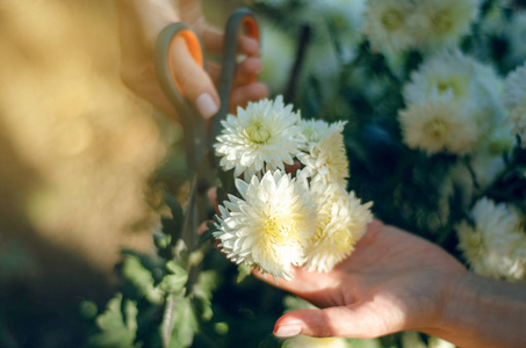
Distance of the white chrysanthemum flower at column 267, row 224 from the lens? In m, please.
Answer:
~0.384 m
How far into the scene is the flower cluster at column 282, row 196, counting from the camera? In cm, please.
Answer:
~38.1 cm
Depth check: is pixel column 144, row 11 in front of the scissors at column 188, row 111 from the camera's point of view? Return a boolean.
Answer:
False
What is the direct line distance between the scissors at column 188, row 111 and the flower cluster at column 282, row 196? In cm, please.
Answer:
~13.5 cm
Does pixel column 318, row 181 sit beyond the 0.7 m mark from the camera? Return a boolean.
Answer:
False
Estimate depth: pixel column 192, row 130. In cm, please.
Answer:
~47.9 cm
